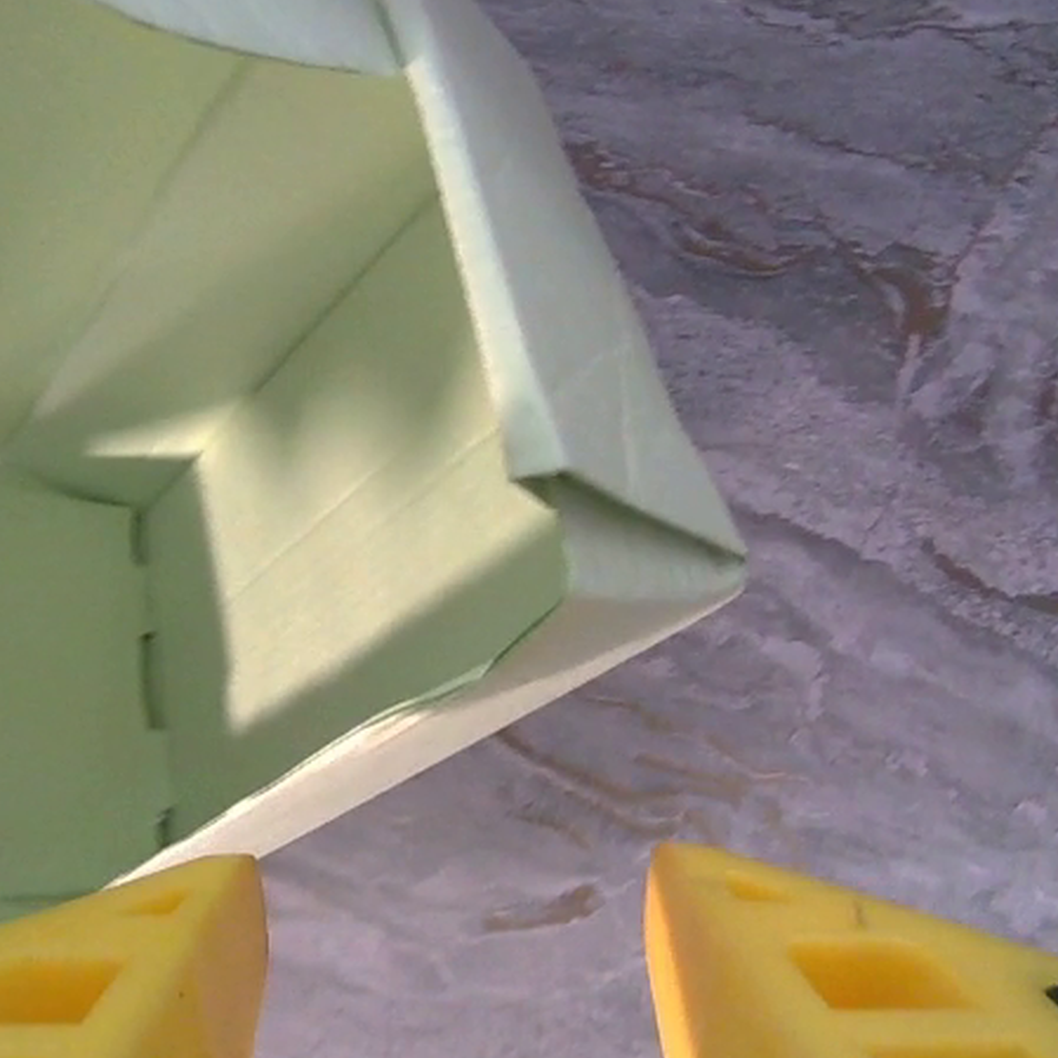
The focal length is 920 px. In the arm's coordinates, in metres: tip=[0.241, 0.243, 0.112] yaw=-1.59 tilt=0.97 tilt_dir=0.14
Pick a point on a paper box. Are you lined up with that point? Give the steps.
Paper box: at (279, 524)
Going straight down, the gripper lands at: (565, 971)
Offset right in the image ~ -0.049 m
Offset up in the image ~ 0.083 m
Image right, in the arm's axes = (cos(yaw), sin(yaw)) = (cos(-1.59), sin(-1.59)) = (-0.019, -1.000)
Image up, in the arm's axes = (-sin(yaw), cos(yaw)) = (1.000, -0.019)
Move = offset right * image right + offset up * image up = -0.049 * (-0.019, -1.000) + 0.083 * (1.000, -0.019) = (0.084, 0.047) m
Target = tip + move = (0.241, 0.243) + (0.084, 0.047) = (0.325, 0.290) m
Distance to move = sqrt(0.084**2 + 0.047**2) = 0.096 m
Lined up (within 0.02 m)? 0.096 >= 0.02, so no
